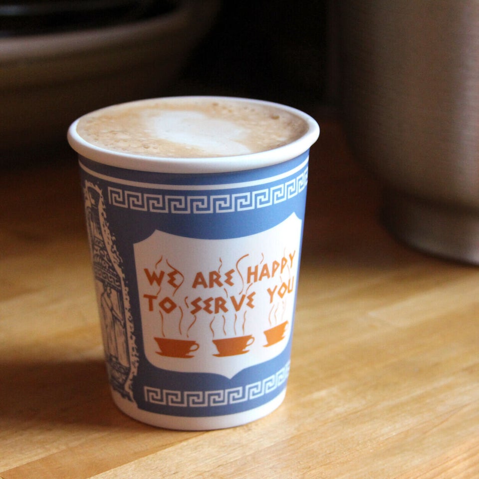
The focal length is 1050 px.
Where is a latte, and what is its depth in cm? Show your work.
Pixel: (192, 126)
Opposite edges: (76, 128), (308, 126)
Span in the image = sqrt((308 - 76)^2 + (128 - 126)^2) = 232 px
Real span ≈ 7.7 cm
Depth = focal length * real span / span in the image = 1050 * 7.7 / 232 = 34.8 cm
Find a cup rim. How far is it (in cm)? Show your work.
Pixel: (199, 163)
Opposite edges: (73, 149), (315, 141)
Span in the image = sqrt((315 - 73)^2 + (149 - 141)^2) = 242 px
Real span ≈ 7.3 cm
Depth = focal length * real span / span in the image = 1050 * 7.3 / 242 = 31.7 cm
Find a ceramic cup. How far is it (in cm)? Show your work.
Pixel: (195, 254)
Opposite edges: (190, 97), (200, 428)
Span in the image = sqrt((200 - 190)^2 + (428 - 97)^2) = 331 px
Real span ≈ 10.6 cm
Depth = focal length * real span / span in the image = 1050 * 10.6 / 331 = 33.6 cm
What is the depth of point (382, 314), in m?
0.433
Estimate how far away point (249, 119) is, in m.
0.357
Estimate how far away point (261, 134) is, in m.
0.341
